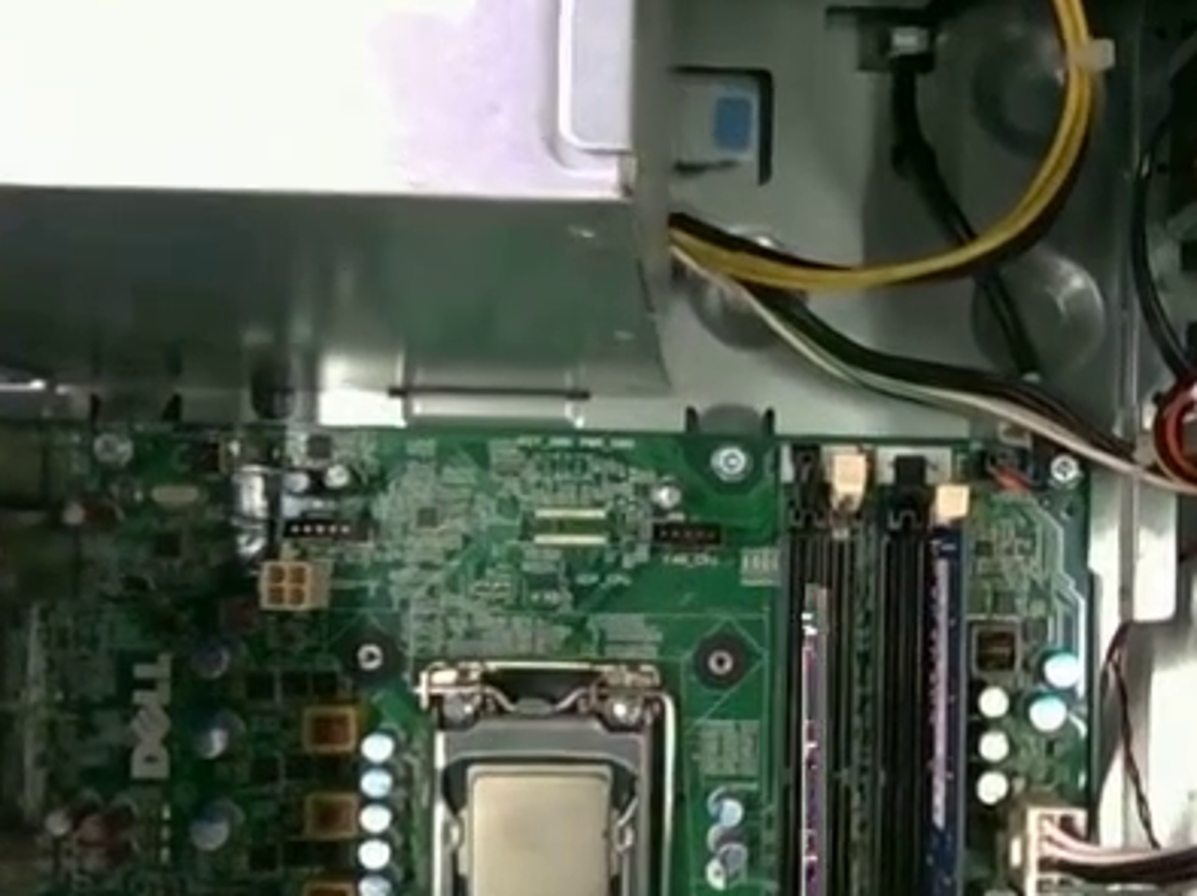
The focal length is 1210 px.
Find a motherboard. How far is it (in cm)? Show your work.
Pixel: (445, 754)
Endpoints: (37, 832), (1081, 803)
Apparent size = sqrt((1081 - 37)^2 + (832 - 803)^2) = 1044 px
Real size: about 22.0 cm
Distance from the camera = focal length * real size / apparent size = 1210 * 22.0 / 1044 = 25.5 cm
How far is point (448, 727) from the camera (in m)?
0.255
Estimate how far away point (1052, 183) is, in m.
0.212
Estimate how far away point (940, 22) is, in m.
0.275
